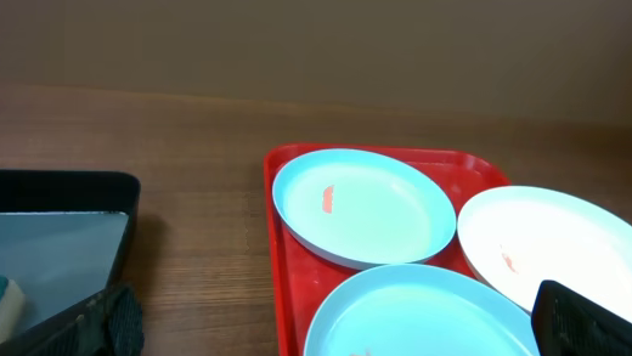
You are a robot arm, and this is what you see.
Question: Compared with the spot at x=387, y=235, is the spot at x=500, y=148 farther from the camera?
(A) Yes (B) No
Answer: (A) Yes

Question: Say which is more distant from the camera: the spot at x=423, y=120 or the spot at x=71, y=288.
(A) the spot at x=71, y=288 (B) the spot at x=423, y=120
Answer: (B) the spot at x=423, y=120

Question: Camera distance of the spot at x=124, y=15?
(A) 52.5 centimeters (B) 27.8 centimeters
Answer: (A) 52.5 centimeters

Question: How much distance separates the camera from the spot at x=401, y=178?
(A) 12.9 centimeters (B) 45.4 centimeters (C) 24.2 centimeters
Answer: (B) 45.4 centimeters

Question: What's the z-distance of the spot at x=461, y=288 from the camera?
(A) 31.8 centimeters (B) 15.3 centimeters (C) 7.4 centimeters (D) 66.0 centimeters
Answer: (A) 31.8 centimeters

